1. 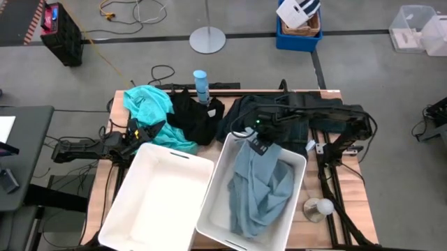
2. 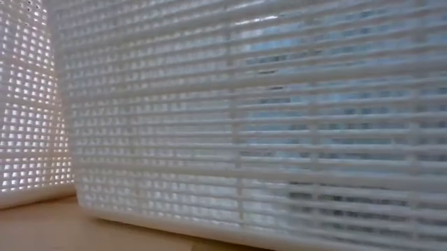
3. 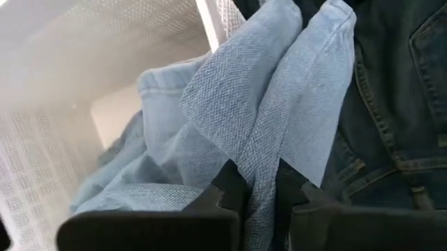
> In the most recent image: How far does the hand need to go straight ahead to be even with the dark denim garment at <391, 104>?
around 18.3 cm
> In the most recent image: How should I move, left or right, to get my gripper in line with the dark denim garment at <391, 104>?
right
